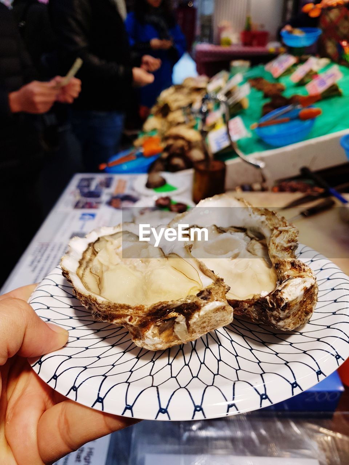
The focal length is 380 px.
Can you tell how far the white ceramic plate at (x=169, y=181) is from the camera (m)? Roughly is fine. 0.66 m
For this image, determine the depth of the rough oyster shell at (x=151, y=315). I need it in m. Roughly is fine. 0.25 m
Find the depth of the oyster on half shell at (x=144, y=287). I need it in m. Roughly is fine. 0.29 m
Looking at this photo, is the blue box or the spot at pixel (x=345, y=320) farther from where the picture was taken? the blue box
From the camera, how far is the spot at pixel (x=36, y=346) (m)? Roughly is fine. 0.24 m
